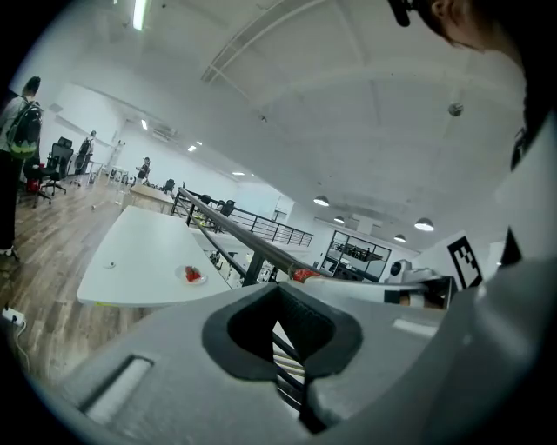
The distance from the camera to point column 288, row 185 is 5.03 m.
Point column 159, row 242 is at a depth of 0.65 m.
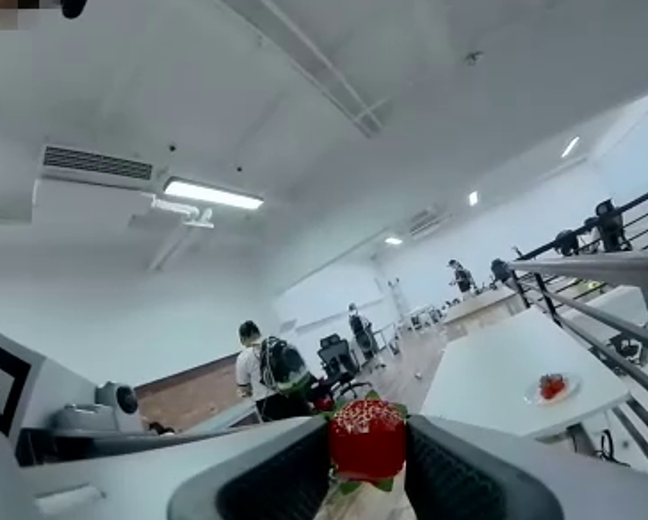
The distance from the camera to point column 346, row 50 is 2.27 m.
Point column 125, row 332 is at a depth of 2.75 m.
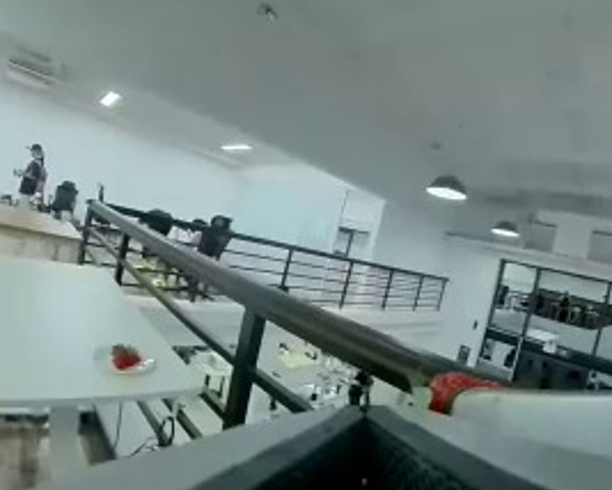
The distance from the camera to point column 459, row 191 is 3.96 m.
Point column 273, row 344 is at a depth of 4.56 m.
